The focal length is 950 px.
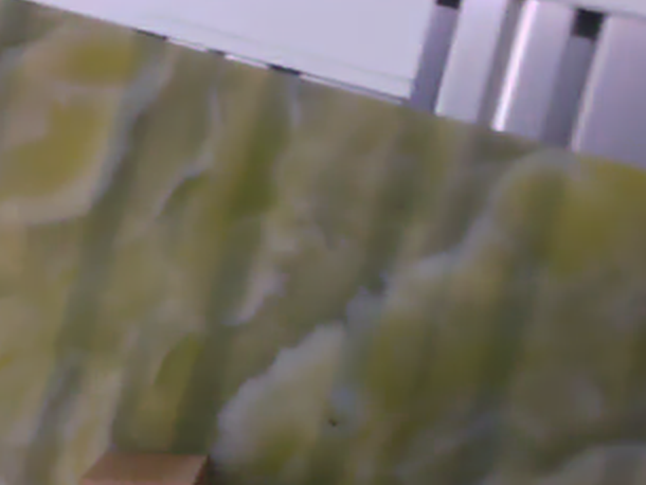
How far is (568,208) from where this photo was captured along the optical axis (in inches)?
10.75

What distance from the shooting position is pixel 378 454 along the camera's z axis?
0.274 metres

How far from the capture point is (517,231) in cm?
27.3

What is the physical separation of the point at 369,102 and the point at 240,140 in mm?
38

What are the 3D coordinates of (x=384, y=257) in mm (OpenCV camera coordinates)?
(17, 4, 273)

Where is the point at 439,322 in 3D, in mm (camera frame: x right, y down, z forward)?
(33, 23, 273)

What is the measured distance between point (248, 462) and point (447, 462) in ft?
0.186

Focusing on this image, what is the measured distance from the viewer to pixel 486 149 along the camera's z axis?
273 millimetres

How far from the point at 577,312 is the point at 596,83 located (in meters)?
0.064

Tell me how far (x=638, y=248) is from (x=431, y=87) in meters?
0.074

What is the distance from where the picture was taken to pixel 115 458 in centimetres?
26.5

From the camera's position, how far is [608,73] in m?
0.273

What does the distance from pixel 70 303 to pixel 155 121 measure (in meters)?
0.058

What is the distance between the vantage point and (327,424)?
273 millimetres

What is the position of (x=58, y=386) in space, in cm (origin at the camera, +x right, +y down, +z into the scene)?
(-7.6, 4.2, 27.3)

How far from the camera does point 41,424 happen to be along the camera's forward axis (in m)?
0.273

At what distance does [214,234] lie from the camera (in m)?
0.272

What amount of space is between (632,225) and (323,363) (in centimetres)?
9.5
